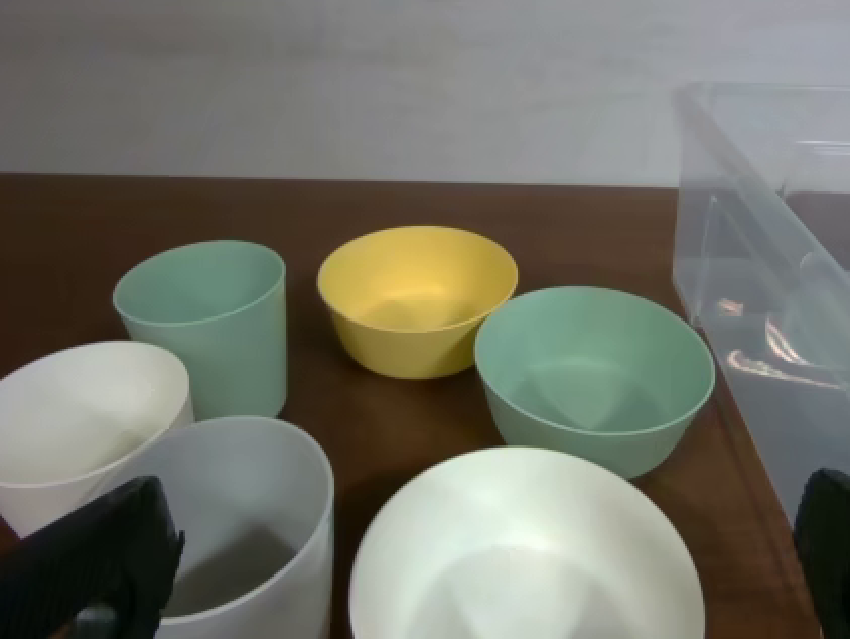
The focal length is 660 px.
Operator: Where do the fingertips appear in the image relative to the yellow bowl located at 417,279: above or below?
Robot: below
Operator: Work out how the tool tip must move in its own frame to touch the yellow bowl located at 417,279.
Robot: left by 52 millimetres / down by 125 millimetres / forward by 330 millimetres
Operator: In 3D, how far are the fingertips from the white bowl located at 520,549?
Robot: around 197 millimetres
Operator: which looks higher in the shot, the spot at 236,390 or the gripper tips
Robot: the spot at 236,390
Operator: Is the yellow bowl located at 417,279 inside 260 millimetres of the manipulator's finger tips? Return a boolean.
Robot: false
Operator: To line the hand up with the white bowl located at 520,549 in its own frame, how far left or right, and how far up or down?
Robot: right by 12 millimetres / down by 151 millimetres
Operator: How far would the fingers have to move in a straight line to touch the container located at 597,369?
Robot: around 299 millimetres
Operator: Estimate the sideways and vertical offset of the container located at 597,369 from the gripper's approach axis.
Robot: right by 61 millimetres / down by 147 millimetres
